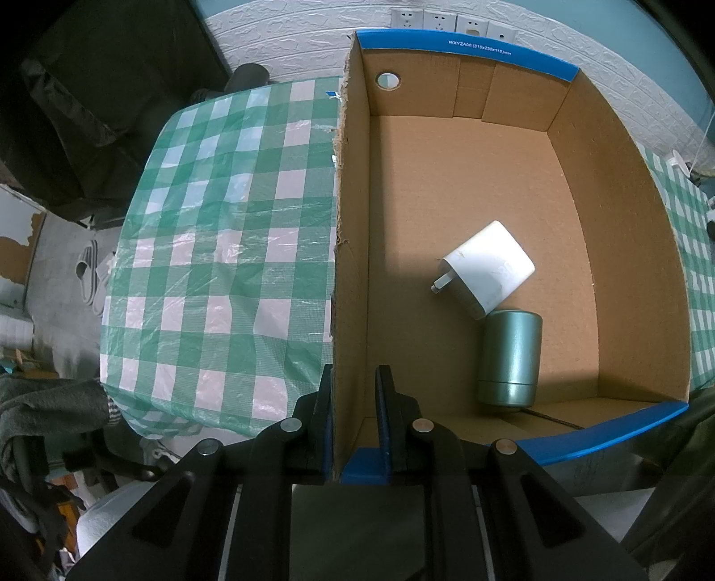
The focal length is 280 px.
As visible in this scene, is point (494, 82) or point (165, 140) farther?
point (165, 140)

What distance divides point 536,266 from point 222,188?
314 millimetres

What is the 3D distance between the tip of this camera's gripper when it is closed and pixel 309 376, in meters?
0.084

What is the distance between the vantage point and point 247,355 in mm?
211

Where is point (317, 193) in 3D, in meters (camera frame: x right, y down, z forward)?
(-0.036, -0.097, 0.239)

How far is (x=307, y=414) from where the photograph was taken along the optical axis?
8.7cm

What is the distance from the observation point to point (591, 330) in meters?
0.190

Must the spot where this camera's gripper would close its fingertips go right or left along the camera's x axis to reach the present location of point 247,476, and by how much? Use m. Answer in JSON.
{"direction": "left", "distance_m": 0.027}

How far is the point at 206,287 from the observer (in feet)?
0.749

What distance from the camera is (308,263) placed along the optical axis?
0.738ft

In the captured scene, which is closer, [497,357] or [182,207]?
[497,357]

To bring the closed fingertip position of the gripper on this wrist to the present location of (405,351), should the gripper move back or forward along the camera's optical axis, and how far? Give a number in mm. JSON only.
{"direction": "forward", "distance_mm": 72}

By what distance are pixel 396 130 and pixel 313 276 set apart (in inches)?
6.81

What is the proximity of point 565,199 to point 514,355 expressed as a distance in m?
0.188

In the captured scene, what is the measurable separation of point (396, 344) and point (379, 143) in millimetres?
190

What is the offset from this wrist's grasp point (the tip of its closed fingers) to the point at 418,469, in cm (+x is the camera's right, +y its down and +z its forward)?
(1.7, 1.2, -6.5)

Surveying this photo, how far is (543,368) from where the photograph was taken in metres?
0.189

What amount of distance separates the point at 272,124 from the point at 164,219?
0.164m

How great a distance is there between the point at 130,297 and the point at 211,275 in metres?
0.121

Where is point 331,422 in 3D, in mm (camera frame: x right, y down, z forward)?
(-8, 40, 85)

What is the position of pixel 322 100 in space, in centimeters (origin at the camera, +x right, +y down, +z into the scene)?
(-4.0, -23.3, 26.2)

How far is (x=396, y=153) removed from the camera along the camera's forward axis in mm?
238

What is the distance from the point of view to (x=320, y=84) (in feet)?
0.880

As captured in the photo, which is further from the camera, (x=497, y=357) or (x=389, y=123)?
(x=389, y=123)

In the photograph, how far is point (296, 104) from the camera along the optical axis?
26.5 centimetres
